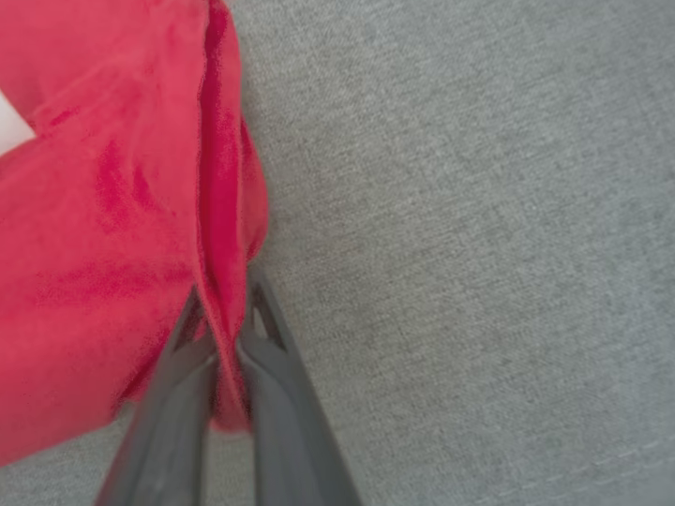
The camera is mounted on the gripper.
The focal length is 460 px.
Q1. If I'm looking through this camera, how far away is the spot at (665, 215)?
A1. roughly 128 millimeters

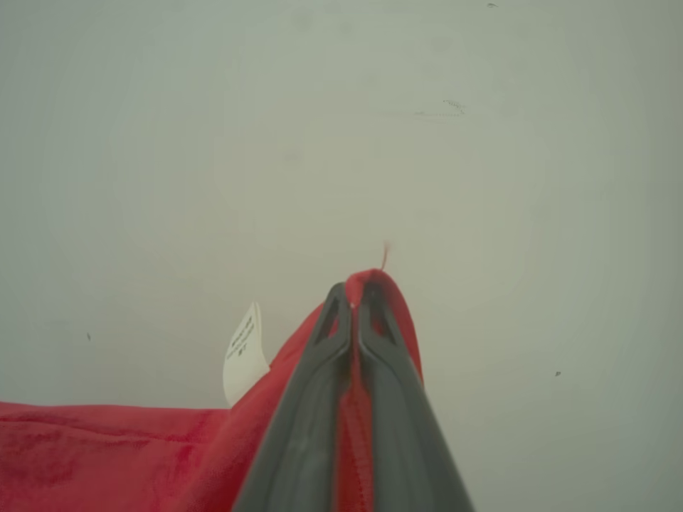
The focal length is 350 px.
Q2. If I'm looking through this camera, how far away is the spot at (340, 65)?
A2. roughly 419 millimeters

